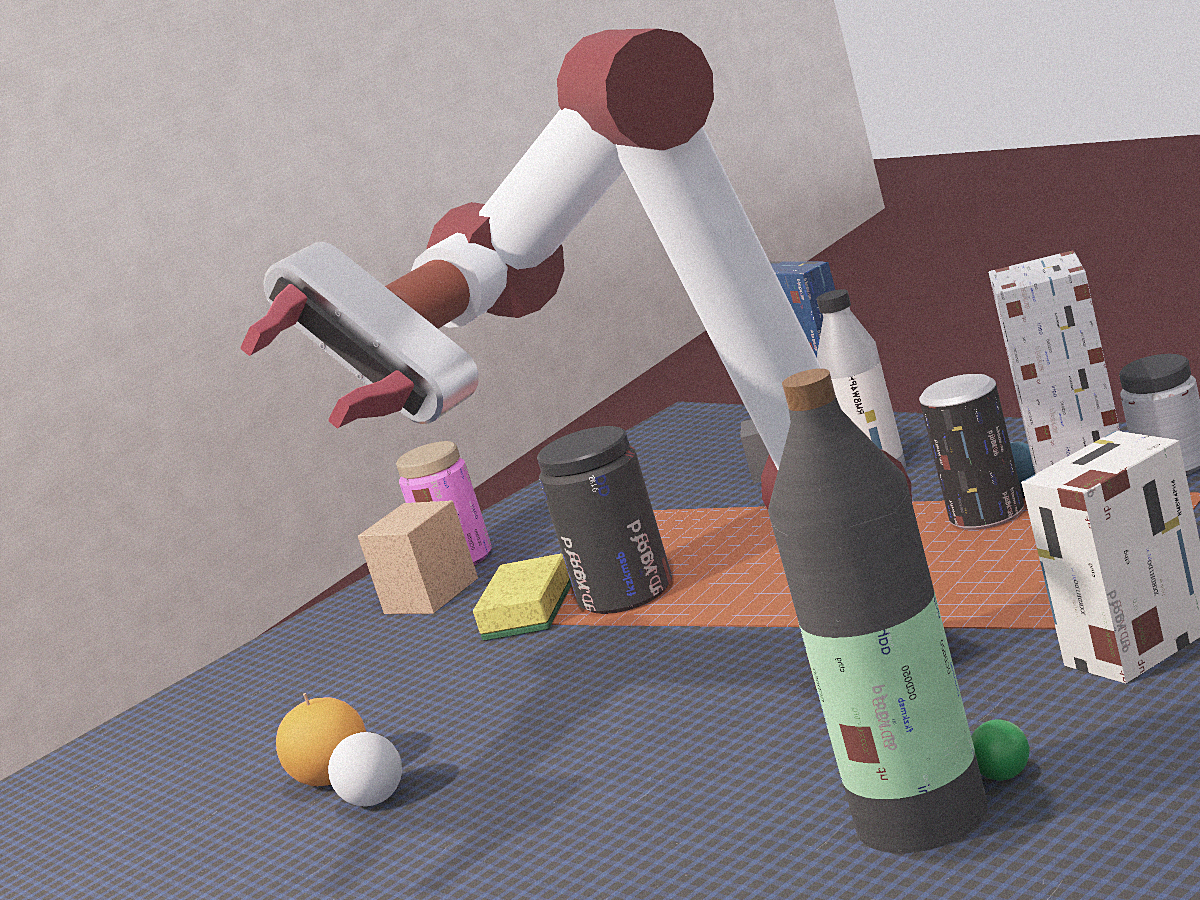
[INFO] nearer the camera, the jar at (604,520) or the surface at (203,242): The jar at (604,520).
[INFO] depth reading for the box at (1054,356): 1.69 meters.
[INFO] lens-to-can at (972,451) distance: 1.74 meters.
[INFO] camera depth of the surface at (1041,235): 6.02 meters.
[INFO] depth reading for the surface at (418,463): 2.01 meters.
